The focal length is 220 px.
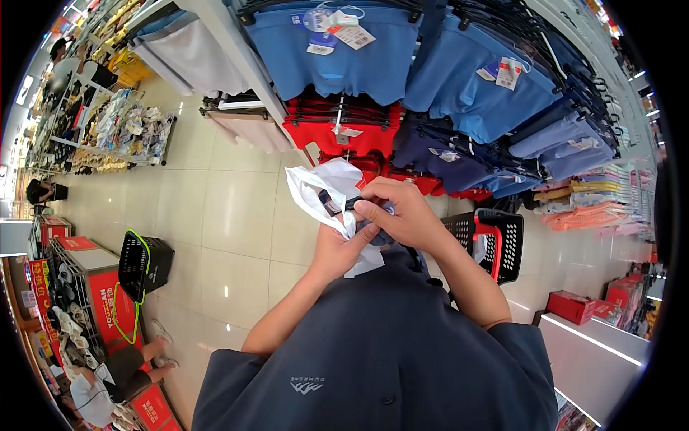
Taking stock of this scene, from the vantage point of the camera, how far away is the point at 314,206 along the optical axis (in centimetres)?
33.3

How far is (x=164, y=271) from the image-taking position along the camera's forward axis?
1370 mm

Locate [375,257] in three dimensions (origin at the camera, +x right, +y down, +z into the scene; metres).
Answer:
(0.071, 0.076, 0.379)

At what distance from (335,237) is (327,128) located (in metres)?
0.432

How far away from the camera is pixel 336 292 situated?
0.352 meters

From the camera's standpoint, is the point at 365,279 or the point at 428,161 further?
the point at 428,161

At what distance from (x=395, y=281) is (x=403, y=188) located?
16.7cm

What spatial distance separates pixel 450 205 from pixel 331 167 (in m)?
1.206

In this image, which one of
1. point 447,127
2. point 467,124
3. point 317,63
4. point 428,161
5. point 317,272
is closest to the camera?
point 317,272

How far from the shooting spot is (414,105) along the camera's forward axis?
50.2cm

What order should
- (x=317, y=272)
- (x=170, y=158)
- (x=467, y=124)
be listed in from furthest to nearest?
(x=170, y=158)
(x=467, y=124)
(x=317, y=272)

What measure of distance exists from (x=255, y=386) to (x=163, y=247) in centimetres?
162.2

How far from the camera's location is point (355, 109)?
0.570 metres

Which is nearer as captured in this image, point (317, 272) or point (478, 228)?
point (317, 272)

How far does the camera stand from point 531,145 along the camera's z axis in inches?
18.02

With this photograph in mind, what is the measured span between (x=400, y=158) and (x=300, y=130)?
1.411ft

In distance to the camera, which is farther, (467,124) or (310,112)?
(310,112)

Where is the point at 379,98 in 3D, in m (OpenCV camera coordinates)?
(0.107, -0.273, 0.466)

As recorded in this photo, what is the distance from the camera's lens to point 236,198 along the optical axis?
1443 millimetres

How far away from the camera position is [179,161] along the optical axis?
1.499 metres

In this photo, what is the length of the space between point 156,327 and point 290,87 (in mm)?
2275

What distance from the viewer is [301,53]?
1.086 feet

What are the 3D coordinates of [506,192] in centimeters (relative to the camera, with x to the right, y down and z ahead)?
(83.9, -10.3, 83.5)
